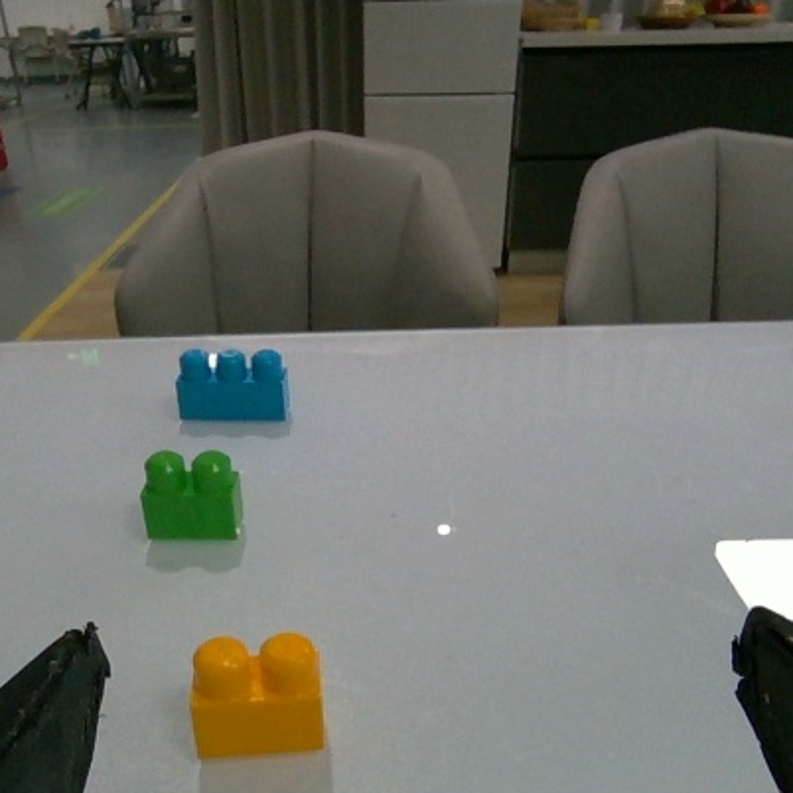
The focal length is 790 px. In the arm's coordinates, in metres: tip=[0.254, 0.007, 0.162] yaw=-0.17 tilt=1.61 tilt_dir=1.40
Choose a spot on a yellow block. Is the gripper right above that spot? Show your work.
Yellow block: at (259, 695)
Where the gripper would land: below the image
Offset right in the image ≈ -0.037 m
Offset up in the image ≈ 0.198 m
Image right, in the arm's axes = (cos(yaw), sin(yaw)) = (cos(-0.17), sin(-0.17)) = (0.986, -0.169)
Image up, in the arm's axes = (-sin(yaw), cos(yaw)) = (0.169, 0.986)
Move = offset right × image right + offset up × image up = -0.037 × (0.986, -0.169) + 0.198 × (0.169, 0.986) = (-0.003, 0.201) m
New position = tip + move = (0.254, 0.007) + (-0.003, 0.201) = (0.251, 0.208) m
Length of the move = √((-0.003)² + 0.201²) = 0.201 m
Lined up (within 0.02 m)? 0.201 ≥ 0.02, so no
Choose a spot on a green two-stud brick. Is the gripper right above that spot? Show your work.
Green two-stud brick: at (192, 500)
Where the gripper would land: below the image
Offset right in the image ≈ -0.096 m
Offset up in the image ≈ 0.377 m
Image right, in the arm's axes = (cos(yaw), sin(yaw)) = (cos(-0.17), sin(-0.17)) = (0.986, -0.169)
Image up, in the arm's axes = (-sin(yaw), cos(yaw)) = (0.169, 0.986)
Move = offset right × image right + offset up × image up = -0.096 × (0.986, -0.169) + 0.377 × (0.169, 0.986) = (-0.031, 0.388) m
New position = tip + move = (0.254, 0.007) + (-0.031, 0.388) = (0.223, 0.395) m
Length of the move = √((-0.031)² + 0.388²) = 0.389 m
Lined up (within 0.02 m)? 0.389 ≥ 0.02, so no
